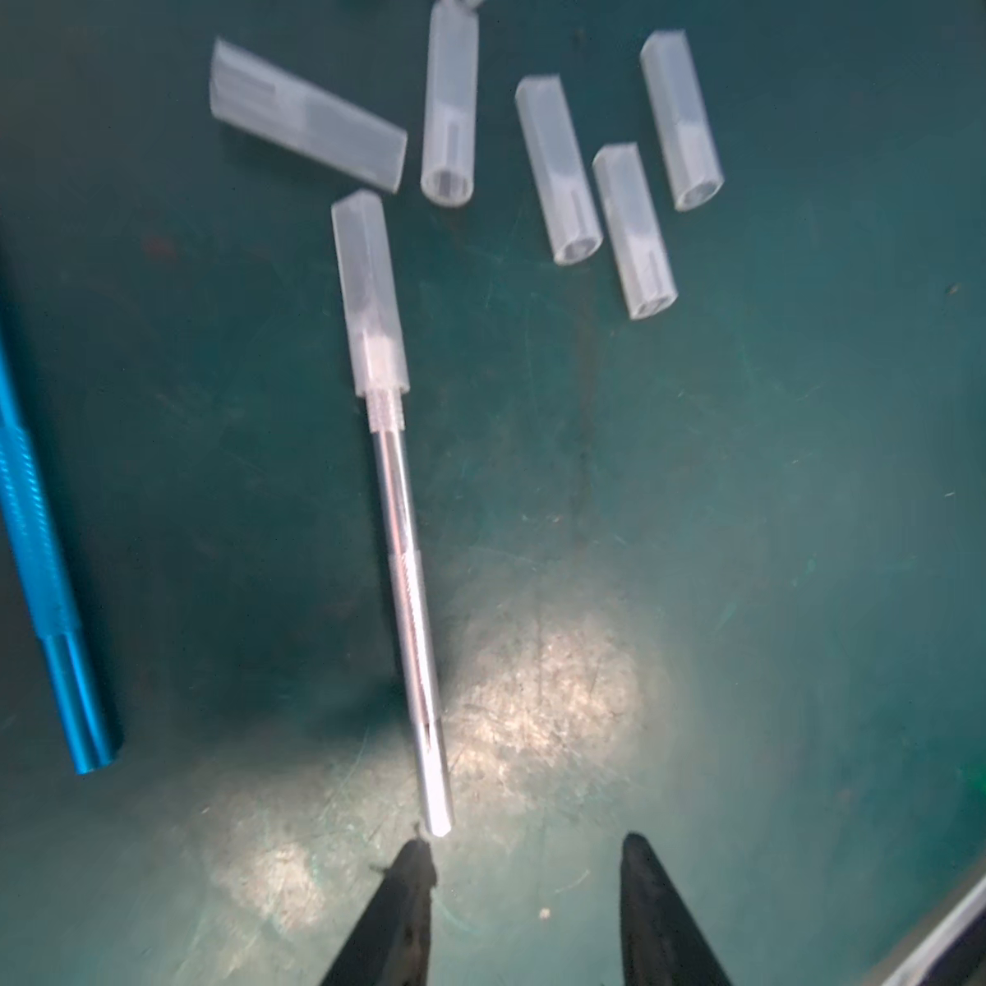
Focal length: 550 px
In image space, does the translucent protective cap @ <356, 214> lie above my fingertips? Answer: yes
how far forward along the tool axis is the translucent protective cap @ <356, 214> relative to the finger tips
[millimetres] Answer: 79
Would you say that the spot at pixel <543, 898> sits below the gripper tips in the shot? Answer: yes
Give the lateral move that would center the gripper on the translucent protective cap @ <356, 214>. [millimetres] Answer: 39 to the left
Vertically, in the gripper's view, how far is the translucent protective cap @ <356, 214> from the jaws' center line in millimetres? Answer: 90 up
